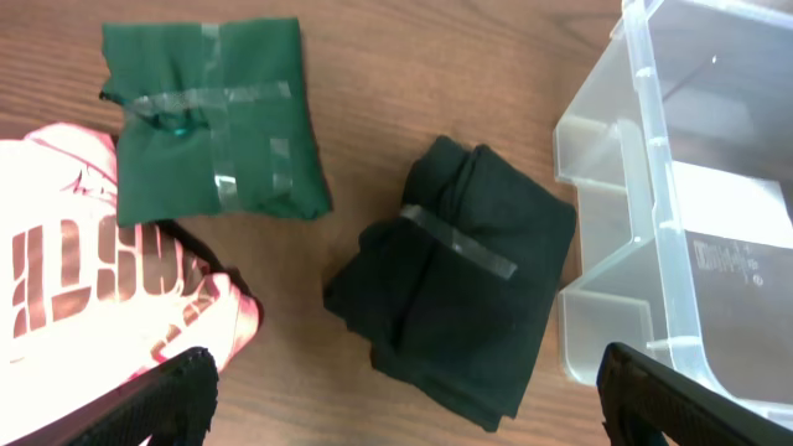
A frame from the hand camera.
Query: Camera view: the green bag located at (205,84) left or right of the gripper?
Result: left
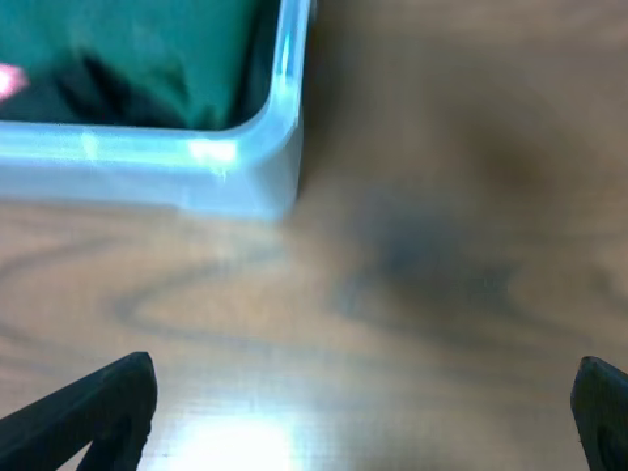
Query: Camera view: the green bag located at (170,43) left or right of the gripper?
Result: left
